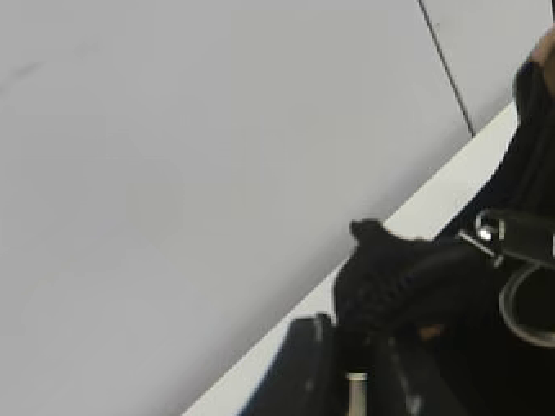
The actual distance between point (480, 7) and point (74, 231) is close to 33.3 cm.
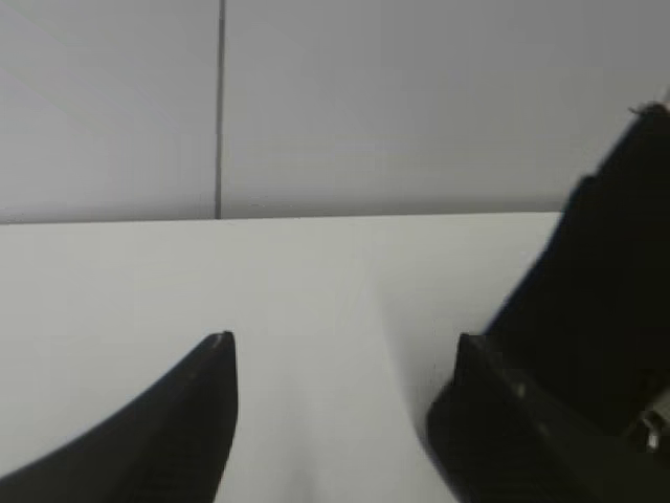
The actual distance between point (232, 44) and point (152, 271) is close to 17.3 cm.
